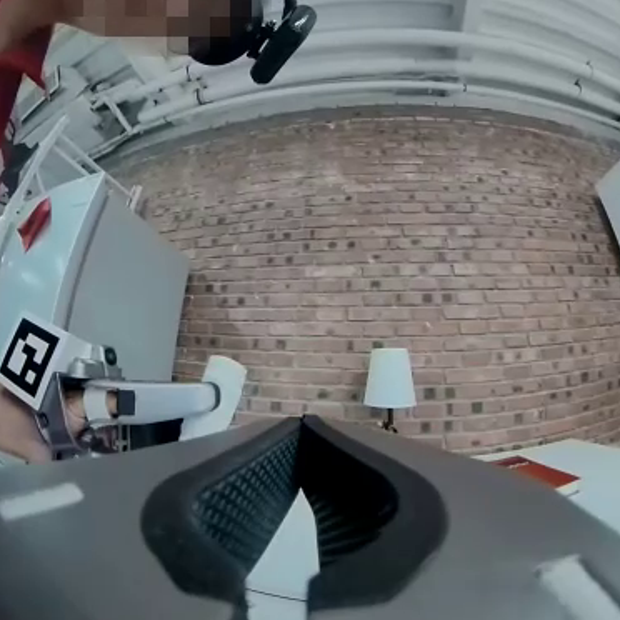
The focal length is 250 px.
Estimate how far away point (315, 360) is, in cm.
92.7
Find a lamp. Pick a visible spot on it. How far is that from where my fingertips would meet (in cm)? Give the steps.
Where the fingertips would meet: pixel (290, 419), depth ≈ 10.7 cm
Lamp: pixel (389, 389), depth ≈ 69.3 cm
Forward = object depth - fingertip depth = 69.3 - 10.7 = 58.6 cm
Right of the fingertips ≈ 24.8 cm
Down from the fingertips ≈ 20.6 cm
Straight-line distance = sqrt(forward^2 + right^2 + down^2) = sqrt(58.6^2 + 24.8^2 + 20.6^2) = 66.9 cm
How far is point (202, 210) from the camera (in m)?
1.25
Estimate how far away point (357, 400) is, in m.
0.86
